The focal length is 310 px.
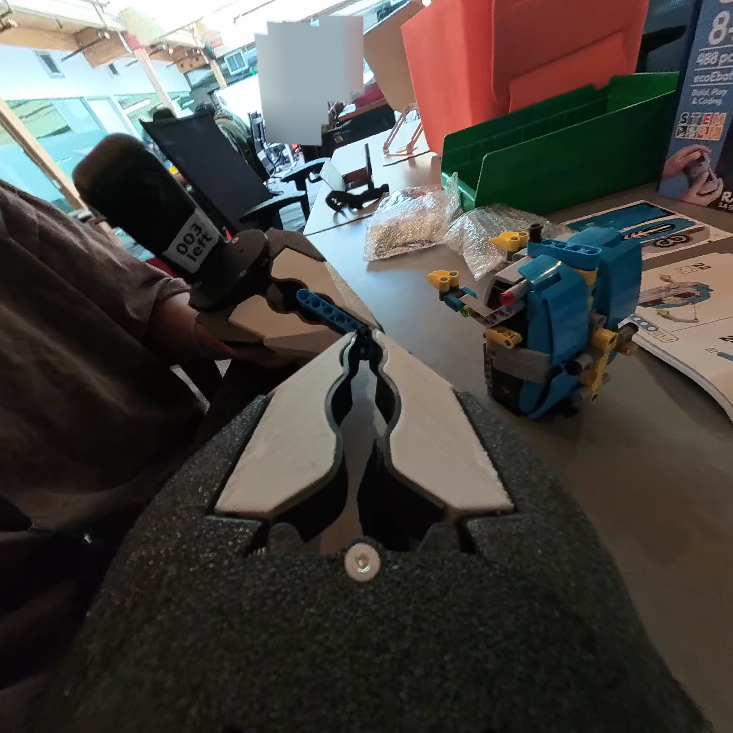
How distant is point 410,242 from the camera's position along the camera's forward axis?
480mm

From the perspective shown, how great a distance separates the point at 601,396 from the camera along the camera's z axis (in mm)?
225

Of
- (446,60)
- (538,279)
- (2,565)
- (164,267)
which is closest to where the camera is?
(538,279)

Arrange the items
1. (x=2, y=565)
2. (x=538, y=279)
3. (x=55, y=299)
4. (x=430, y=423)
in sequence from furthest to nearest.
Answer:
(x=55, y=299) > (x=2, y=565) > (x=538, y=279) > (x=430, y=423)

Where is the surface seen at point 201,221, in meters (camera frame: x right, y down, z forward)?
(-0.115, -0.101, 0.213)

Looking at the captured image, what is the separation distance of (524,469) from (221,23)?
7.457 meters

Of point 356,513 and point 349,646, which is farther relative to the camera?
point 356,513

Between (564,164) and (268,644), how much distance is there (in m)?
0.538

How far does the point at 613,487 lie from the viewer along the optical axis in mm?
182

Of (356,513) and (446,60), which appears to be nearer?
(356,513)

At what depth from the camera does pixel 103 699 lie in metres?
0.038

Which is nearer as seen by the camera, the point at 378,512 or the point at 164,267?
the point at 378,512

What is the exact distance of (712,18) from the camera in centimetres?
28.3

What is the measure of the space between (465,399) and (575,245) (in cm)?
12.4

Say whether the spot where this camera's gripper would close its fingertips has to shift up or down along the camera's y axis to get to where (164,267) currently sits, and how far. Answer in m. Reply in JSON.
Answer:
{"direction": "up", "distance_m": 0.781}

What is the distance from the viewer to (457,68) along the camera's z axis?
1.789ft

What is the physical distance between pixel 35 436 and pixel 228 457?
274 millimetres

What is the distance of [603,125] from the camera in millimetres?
370

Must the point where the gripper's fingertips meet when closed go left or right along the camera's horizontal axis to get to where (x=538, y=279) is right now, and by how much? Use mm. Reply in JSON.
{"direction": "right", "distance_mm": 87}

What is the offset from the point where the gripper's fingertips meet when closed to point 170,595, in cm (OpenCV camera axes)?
(-3.2, 5.3, -10.1)

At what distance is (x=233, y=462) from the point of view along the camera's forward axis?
73 mm

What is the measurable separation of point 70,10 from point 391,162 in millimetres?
6401

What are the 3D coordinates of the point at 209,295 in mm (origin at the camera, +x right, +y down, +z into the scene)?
(-108, -49, 212)

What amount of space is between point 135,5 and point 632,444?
771.2cm

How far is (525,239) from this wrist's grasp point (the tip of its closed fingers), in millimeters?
153

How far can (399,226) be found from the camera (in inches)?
19.35

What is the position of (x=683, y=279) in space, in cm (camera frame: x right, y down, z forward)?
(28.5, -7.9, 27.7)
